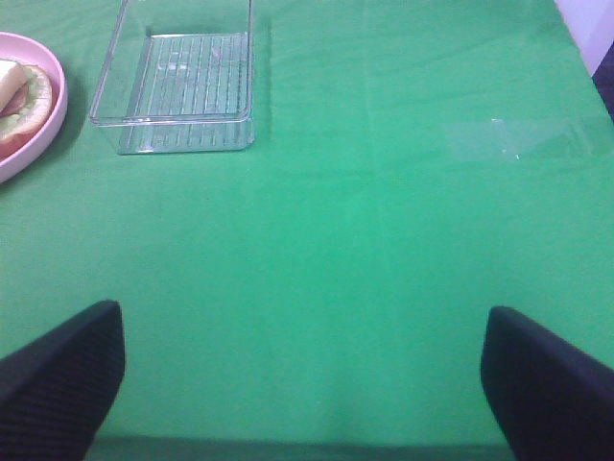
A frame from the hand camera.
Work out how far the gripper fingertips are from the slice near (17, 127). Tell me briefly.
About 40.8 cm from the slice near (17, 127).
